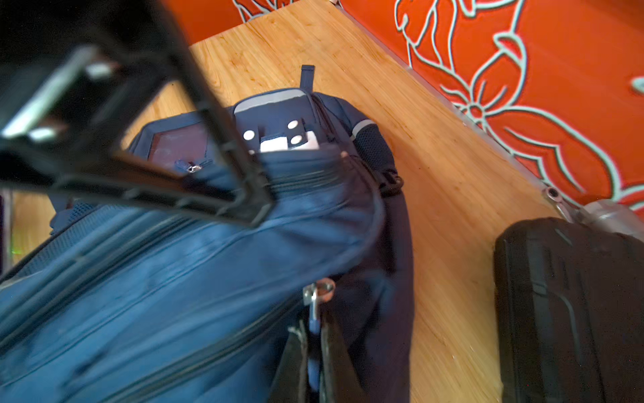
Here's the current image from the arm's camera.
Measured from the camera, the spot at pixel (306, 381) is 66 mm away.
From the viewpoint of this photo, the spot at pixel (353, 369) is 64 mm away.
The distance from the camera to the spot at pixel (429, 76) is 447 mm.
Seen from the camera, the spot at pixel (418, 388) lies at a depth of 244 mm.
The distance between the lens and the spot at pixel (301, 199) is 103 mm.
